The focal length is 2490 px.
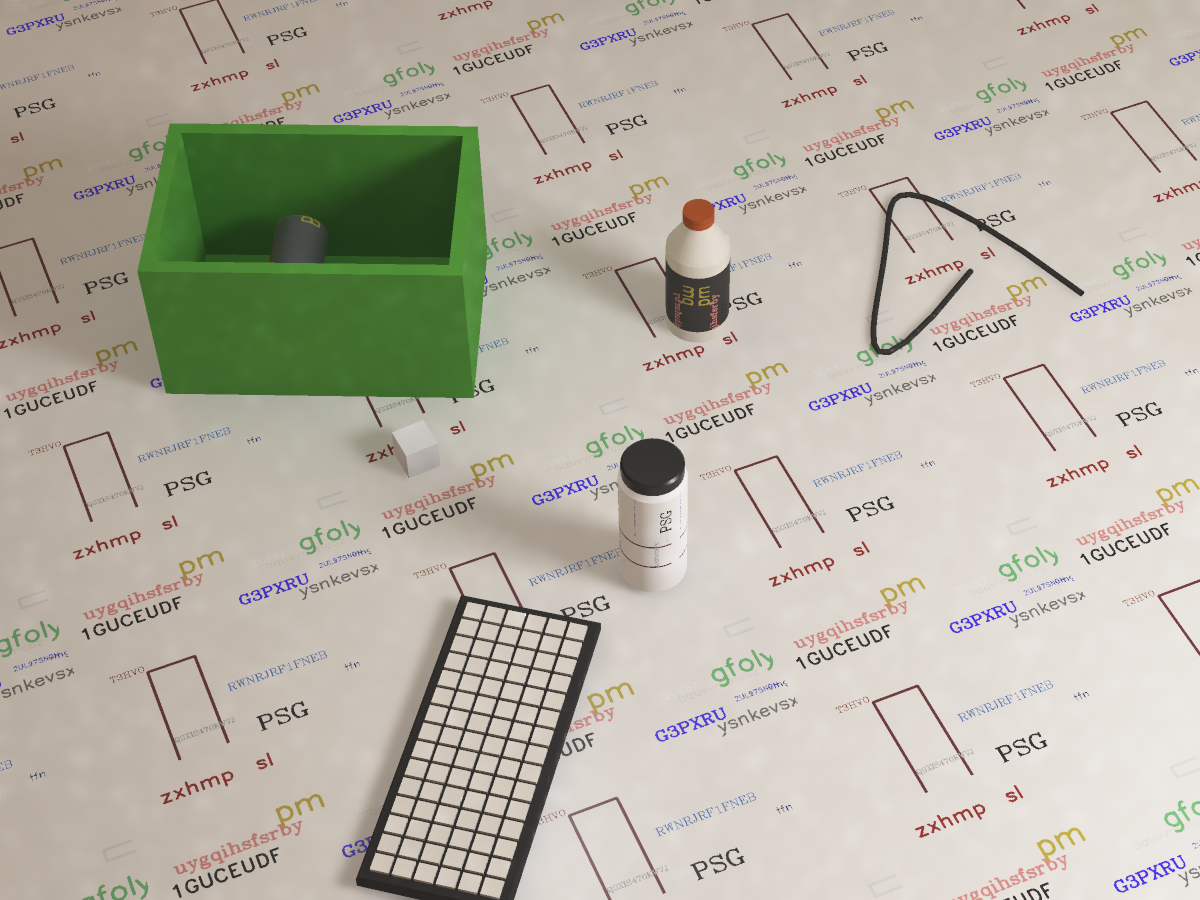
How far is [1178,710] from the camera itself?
7.076 ft

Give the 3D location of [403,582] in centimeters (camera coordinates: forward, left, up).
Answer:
(226.4, 17.9, -12.1)

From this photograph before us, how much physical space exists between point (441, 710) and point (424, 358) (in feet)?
1.24

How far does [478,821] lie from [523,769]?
61 millimetres

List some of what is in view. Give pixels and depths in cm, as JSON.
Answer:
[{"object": "keyboard", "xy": [480, 754], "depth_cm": 212.3}, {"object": "jar", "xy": [653, 515], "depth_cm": 215.9}]

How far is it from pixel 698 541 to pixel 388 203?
1.579 ft

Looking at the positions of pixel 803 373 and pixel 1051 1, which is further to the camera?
pixel 1051 1

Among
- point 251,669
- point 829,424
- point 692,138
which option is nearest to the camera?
point 251,669

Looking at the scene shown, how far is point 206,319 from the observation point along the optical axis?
2335mm

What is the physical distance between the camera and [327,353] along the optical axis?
2365mm

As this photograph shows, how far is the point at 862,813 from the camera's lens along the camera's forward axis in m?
2.10

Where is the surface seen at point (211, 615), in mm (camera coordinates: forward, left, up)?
(2245, 350, -149)

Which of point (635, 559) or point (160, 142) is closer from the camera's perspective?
point (635, 559)

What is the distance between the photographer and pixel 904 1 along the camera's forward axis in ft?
9.09

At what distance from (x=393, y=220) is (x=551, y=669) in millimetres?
547

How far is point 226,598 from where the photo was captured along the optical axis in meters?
2.26

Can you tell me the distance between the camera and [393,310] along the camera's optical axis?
2315 millimetres

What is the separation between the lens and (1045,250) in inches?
99.12
